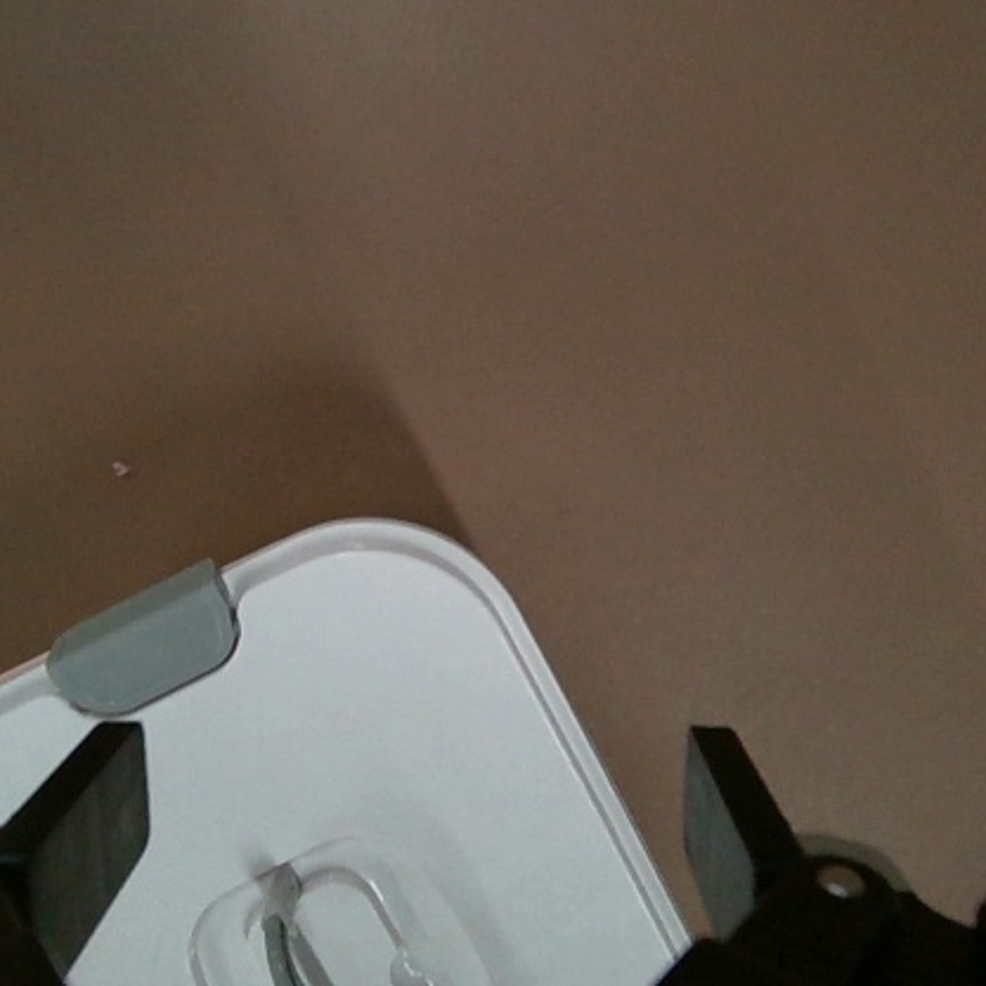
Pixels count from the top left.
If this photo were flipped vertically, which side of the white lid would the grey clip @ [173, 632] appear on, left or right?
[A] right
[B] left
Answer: [B]
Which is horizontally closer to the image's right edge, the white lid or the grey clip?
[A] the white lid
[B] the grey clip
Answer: [A]
